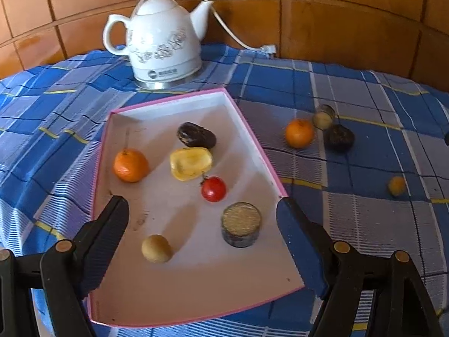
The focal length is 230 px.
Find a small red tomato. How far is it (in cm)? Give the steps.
Location: (213, 186)
Edge pixels: (213, 176), (213, 202)
Size in the image = 202 - 176 = 26 px
True size: about 2.6 cm
Depth = focal length * true size / size in the image = 230 * 2.6 / 26 = 23.0 cm
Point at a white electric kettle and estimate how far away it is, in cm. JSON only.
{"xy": [162, 48], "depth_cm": 40.0}
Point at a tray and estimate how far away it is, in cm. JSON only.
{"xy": [210, 278], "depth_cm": 17.7}
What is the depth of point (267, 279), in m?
0.170
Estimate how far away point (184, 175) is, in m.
0.249
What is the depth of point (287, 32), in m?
0.504
